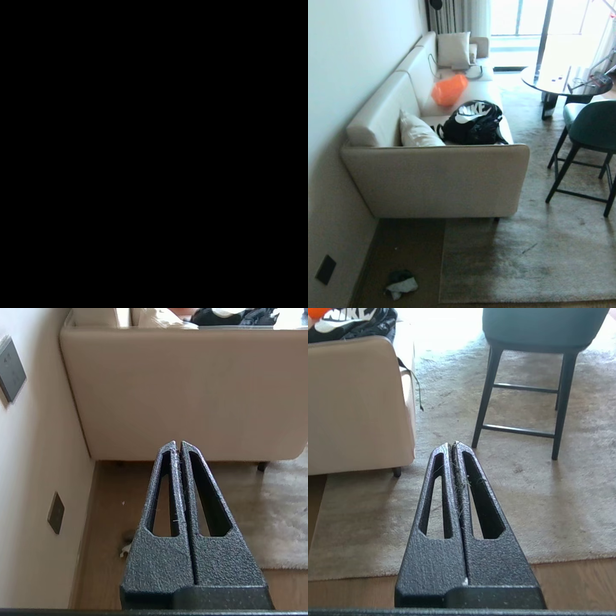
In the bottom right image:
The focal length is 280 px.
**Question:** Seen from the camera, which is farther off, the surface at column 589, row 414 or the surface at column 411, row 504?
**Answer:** The surface at column 589, row 414.

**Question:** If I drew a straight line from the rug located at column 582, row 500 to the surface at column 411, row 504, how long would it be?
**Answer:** Roughly 70.3 cm.

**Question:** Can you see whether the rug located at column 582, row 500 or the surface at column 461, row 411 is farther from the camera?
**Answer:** The surface at column 461, row 411.

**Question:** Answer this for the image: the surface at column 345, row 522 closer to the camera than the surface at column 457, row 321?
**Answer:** Yes.

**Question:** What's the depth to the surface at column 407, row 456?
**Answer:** Roughly 107.0 cm.

